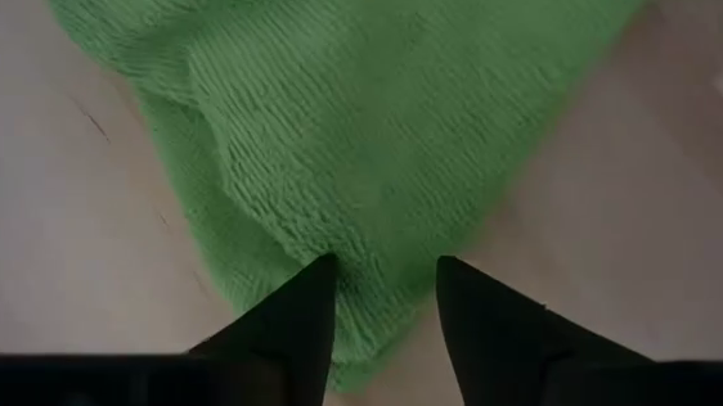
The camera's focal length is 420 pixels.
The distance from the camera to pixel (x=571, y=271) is 119 millimetres.
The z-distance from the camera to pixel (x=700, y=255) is 112 millimetres.
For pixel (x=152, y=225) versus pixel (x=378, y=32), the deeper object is pixel (x=152, y=225).
